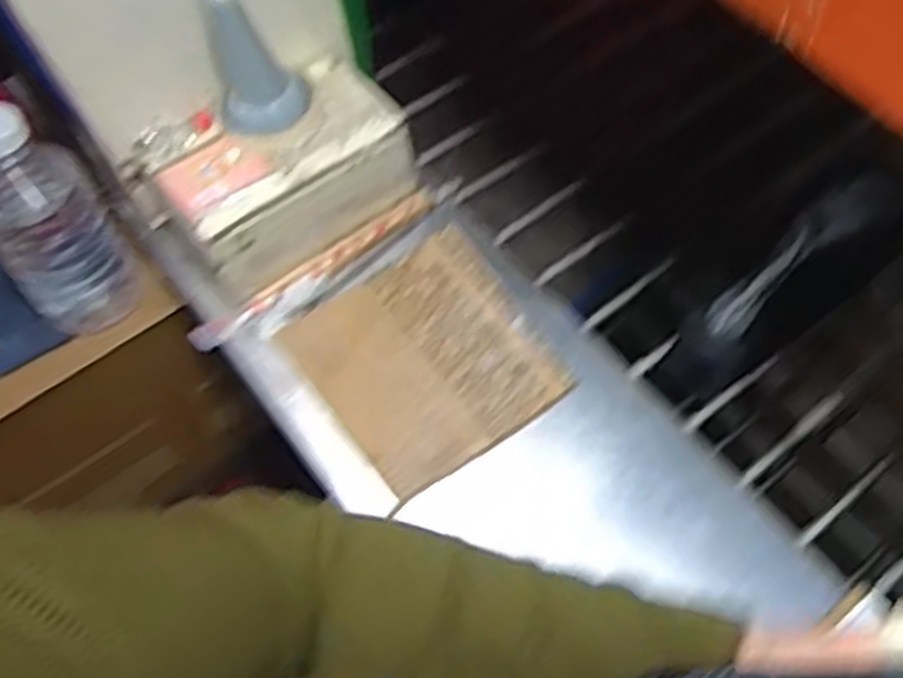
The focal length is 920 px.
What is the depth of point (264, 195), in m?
0.754
